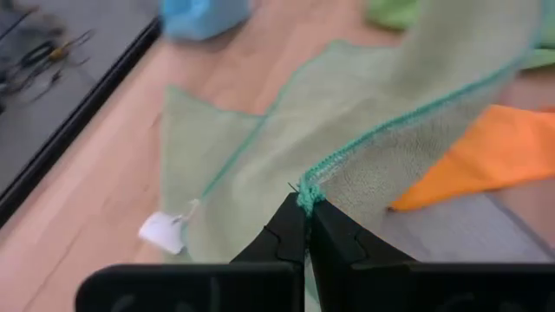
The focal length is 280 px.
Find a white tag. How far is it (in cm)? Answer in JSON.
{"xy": [160, 229], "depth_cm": 32.0}
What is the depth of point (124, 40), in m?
2.100
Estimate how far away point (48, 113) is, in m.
1.812
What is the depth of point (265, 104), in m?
0.393
